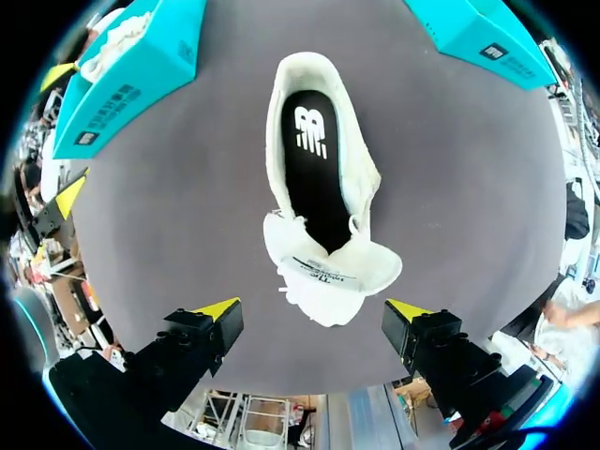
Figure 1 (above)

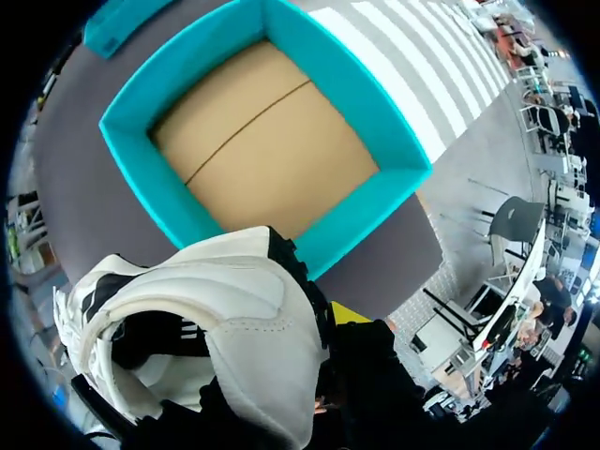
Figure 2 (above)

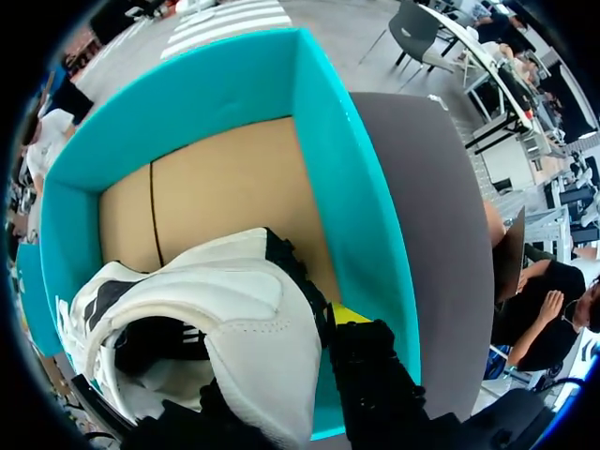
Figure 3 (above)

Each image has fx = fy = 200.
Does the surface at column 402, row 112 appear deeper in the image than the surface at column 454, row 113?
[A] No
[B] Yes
[A]
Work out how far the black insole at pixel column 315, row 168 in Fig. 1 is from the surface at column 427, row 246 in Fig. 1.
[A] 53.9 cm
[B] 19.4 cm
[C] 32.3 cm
[B]
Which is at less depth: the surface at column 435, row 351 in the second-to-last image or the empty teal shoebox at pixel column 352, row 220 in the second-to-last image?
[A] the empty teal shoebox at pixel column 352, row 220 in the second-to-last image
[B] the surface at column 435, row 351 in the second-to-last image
[A]
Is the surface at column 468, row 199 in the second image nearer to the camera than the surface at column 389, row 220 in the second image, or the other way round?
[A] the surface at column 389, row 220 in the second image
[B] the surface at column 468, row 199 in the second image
[A]
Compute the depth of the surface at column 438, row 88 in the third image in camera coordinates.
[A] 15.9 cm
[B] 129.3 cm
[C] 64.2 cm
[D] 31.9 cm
[B]
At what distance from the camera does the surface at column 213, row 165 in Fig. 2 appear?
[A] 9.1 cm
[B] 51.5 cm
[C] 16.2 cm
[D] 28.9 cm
[D]
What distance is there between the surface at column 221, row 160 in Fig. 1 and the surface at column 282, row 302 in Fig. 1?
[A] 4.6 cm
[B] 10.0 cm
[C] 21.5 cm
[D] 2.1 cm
[C]
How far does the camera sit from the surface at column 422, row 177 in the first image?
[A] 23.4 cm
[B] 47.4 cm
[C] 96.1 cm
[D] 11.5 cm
[A]
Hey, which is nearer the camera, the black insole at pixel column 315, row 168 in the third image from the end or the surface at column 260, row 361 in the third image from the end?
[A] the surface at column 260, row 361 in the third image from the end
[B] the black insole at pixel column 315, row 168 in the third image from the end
[B]
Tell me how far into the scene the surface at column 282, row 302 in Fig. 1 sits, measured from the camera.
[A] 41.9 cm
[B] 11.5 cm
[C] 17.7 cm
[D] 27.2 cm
[D]
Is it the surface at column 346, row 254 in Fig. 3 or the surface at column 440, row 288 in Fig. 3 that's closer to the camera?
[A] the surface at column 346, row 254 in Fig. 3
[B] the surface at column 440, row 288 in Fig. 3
[A]
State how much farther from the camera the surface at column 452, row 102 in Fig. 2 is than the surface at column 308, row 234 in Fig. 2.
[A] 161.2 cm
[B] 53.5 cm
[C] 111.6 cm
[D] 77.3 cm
[D]
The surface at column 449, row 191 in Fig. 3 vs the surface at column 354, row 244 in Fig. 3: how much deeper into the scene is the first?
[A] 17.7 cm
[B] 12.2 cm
[B]
